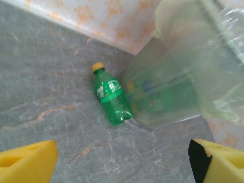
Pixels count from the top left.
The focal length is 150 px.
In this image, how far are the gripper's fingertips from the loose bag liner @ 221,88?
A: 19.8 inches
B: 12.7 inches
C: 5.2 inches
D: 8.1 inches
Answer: D
